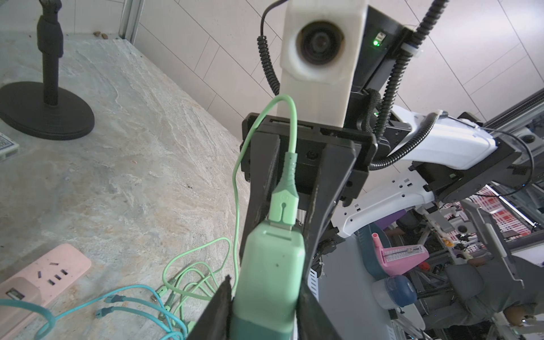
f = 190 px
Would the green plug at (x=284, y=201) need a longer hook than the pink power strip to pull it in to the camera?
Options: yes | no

no

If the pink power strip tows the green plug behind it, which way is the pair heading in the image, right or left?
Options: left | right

left

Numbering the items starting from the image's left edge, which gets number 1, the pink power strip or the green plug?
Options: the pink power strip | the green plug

the pink power strip

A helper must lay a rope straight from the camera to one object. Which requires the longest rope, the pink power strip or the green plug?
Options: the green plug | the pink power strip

the pink power strip

